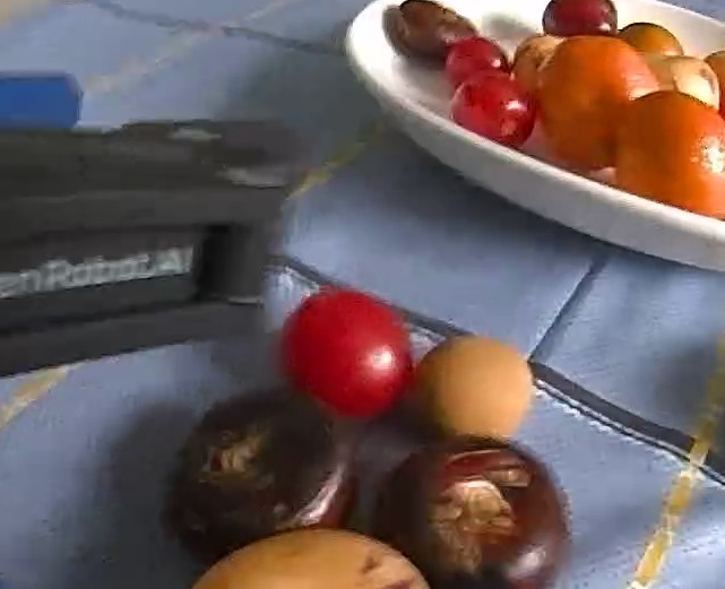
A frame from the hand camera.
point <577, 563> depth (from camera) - 142 mm.
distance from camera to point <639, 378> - 185 mm.
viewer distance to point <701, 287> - 216 mm.
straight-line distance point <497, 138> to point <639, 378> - 99 mm.
